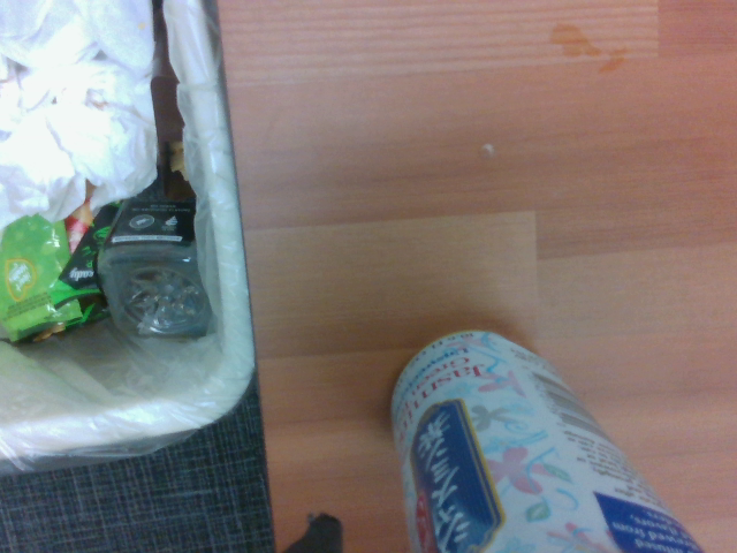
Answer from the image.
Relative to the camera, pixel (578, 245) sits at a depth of 227 mm.
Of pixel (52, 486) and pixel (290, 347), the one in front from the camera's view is pixel (290, 347).
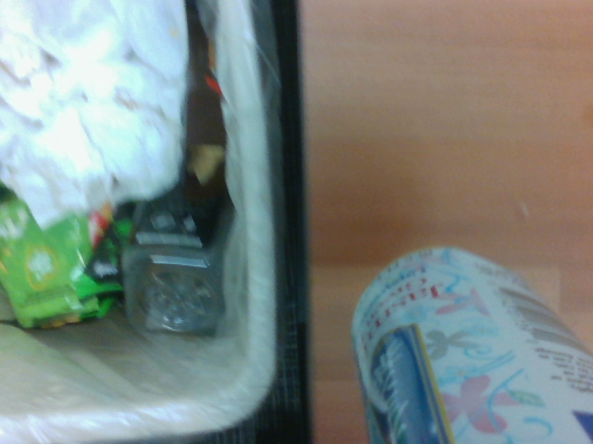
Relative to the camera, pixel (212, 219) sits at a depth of 411 mm.
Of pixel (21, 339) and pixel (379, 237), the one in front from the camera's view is pixel (379, 237).
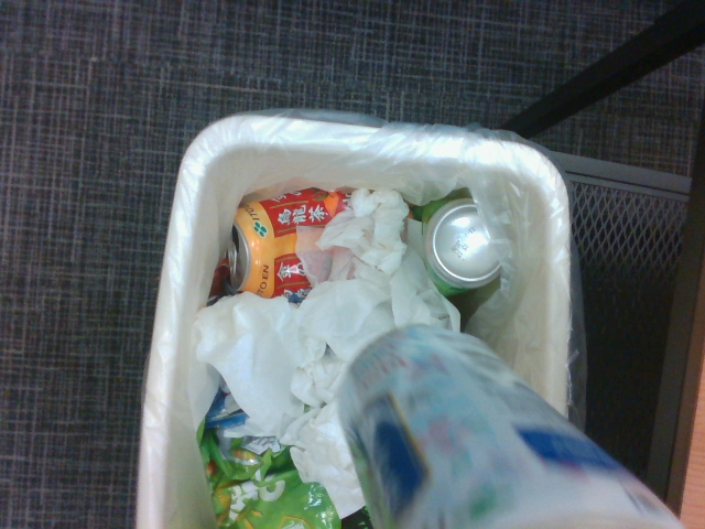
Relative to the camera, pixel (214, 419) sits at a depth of 455 mm.
